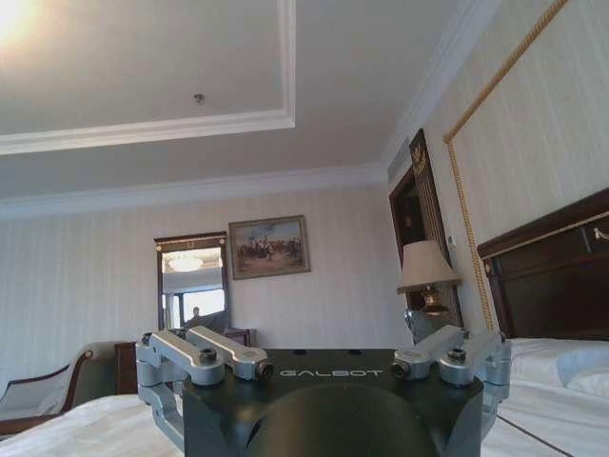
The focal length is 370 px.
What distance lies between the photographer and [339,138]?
343.5 centimetres

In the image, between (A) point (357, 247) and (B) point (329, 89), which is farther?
(A) point (357, 247)

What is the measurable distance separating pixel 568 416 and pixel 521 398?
204 mm

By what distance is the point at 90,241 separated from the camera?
12.487 ft

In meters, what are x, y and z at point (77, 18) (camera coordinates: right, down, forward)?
(-1.210, -1.153, 2.009)

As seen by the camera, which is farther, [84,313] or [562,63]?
[84,313]

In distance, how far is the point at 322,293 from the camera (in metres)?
3.735

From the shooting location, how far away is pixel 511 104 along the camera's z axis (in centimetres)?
180.0

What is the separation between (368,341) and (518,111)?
2.508 metres

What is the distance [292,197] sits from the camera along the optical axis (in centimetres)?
397.9

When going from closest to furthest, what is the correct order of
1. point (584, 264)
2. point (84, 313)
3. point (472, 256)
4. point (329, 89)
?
1. point (584, 264)
2. point (472, 256)
3. point (329, 89)
4. point (84, 313)

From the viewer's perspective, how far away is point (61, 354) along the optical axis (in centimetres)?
352.6

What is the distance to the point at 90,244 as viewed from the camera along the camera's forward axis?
3797 millimetres

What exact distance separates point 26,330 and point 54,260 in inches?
27.94

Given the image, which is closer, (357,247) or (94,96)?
(94,96)

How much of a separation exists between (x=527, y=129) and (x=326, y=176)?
2.471 metres

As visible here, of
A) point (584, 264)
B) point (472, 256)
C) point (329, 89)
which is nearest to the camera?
point (584, 264)

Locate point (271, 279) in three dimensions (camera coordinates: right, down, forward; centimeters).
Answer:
(-28.8, 49.0, 376.0)

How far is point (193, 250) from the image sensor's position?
12.412ft

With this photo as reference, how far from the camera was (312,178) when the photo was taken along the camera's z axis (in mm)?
4038

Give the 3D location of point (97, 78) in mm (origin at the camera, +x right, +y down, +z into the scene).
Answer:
(-1353, -1016, 2468)

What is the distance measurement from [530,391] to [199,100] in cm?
269.2

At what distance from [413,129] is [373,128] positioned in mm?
378
